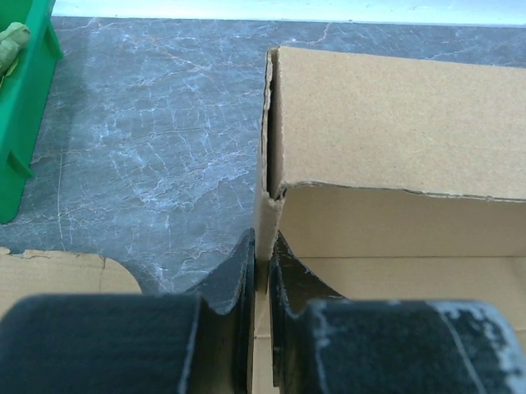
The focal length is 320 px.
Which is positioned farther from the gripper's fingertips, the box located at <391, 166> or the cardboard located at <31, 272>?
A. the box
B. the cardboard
B

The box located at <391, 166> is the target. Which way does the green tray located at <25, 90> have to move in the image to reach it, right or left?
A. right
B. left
A

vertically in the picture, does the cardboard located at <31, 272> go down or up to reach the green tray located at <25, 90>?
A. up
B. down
A

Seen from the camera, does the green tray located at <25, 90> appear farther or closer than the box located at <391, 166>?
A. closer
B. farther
B

